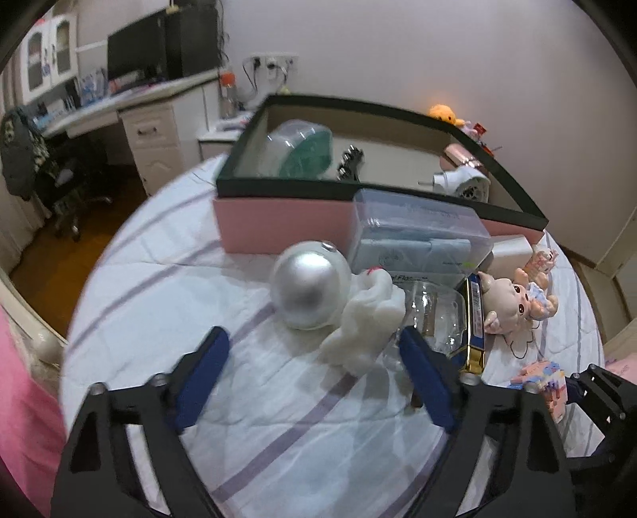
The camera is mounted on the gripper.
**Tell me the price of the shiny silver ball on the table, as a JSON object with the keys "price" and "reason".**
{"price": null, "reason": "The photo doesn't show what the silver ball cost, so I can't tell."}

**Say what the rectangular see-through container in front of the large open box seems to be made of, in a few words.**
Clear plastic

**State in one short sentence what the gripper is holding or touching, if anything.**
The gripper doesn't appear to be holding anything.

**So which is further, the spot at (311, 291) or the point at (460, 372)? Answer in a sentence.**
The spot at (311, 291) is the more distant one.

